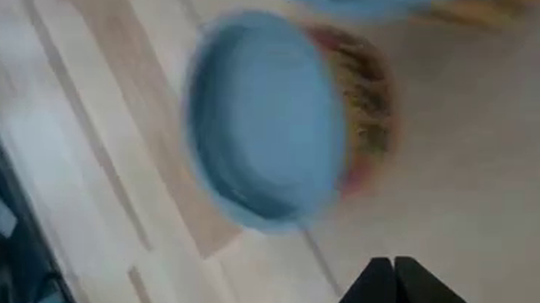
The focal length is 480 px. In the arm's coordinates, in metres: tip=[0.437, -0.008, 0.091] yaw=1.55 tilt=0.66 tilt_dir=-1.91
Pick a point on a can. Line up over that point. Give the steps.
Can: at (289, 121)
Where the gripper would land: (468, 240)
Error right in the image ~ -0.043 m
Error up in the image ~ 0.035 m
Image right, in the arm's axes = (cos(yaw), sin(yaw)) = (cos(1.55), sin(1.55)) = (0.021, 1.000)
Image up, in the arm's axes = (-sin(yaw), cos(yaw)) = (-1.000, 0.021)
Move = error right * image right + error up * image up = -0.043 * (0.021, 1.000) + 0.035 * (-1.000, 0.021) = (-0.036, -0.042) m
New position = tip + move = (0.437, -0.008) + (-0.036, -0.042) = (0.401, -0.050) m
Distance to move = sqrt((-0.036)**2 + (-0.042)**2) = 0.055 m
Lined up before the move (within 0.02 m)? 0.055 >= 0.02, so no
